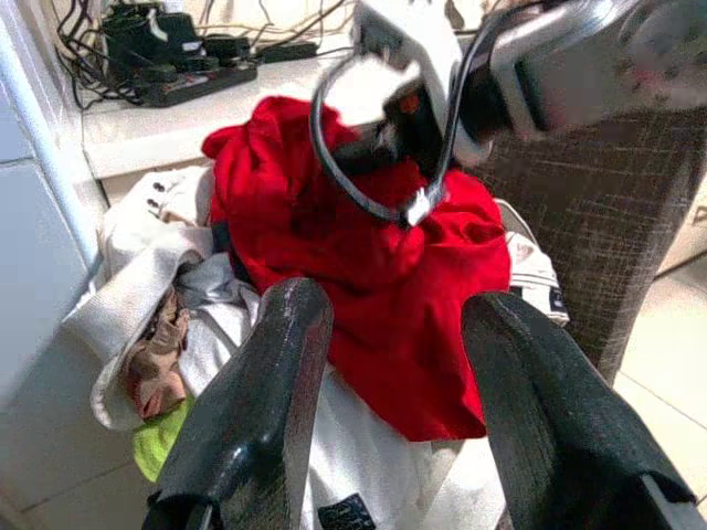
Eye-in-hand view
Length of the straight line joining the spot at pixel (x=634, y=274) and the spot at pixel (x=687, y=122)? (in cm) Approximately 15.5 centimeters.
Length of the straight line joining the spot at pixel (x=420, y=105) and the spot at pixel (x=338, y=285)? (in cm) Approximately 12.4 centimeters.
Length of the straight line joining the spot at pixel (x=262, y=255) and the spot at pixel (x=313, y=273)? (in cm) Approximately 3.9 centimeters.
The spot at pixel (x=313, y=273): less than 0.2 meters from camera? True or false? False.
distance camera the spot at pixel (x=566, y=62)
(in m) About 0.210 meters.
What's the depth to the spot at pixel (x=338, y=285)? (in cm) I'd say 30.0 centimeters.
